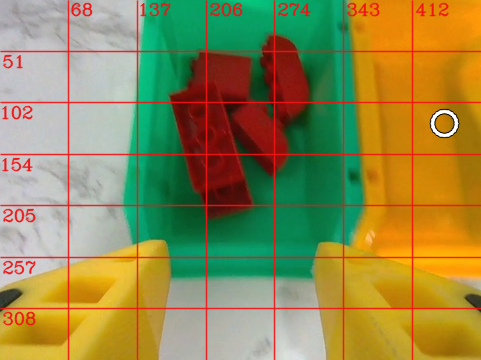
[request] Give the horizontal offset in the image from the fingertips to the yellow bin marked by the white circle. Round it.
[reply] right: 0.16 meters
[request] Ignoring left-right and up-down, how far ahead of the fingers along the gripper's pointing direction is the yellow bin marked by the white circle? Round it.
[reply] 0.18 meters
